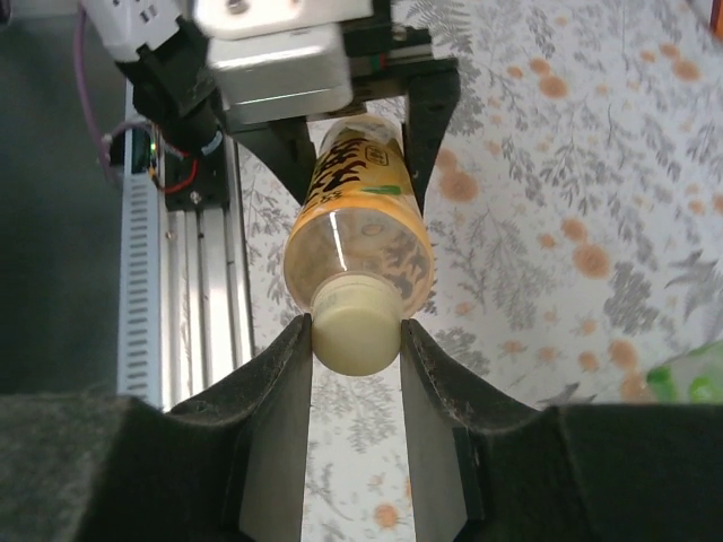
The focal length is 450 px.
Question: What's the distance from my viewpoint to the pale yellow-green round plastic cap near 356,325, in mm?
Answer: about 137 mm

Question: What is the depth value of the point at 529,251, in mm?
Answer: about 501 mm

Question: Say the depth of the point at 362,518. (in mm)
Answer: about 378 mm

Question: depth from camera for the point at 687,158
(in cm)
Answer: about 56.3 cm

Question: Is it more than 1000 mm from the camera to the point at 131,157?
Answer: no

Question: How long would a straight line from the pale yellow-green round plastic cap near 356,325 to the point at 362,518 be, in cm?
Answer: about 31.1 cm

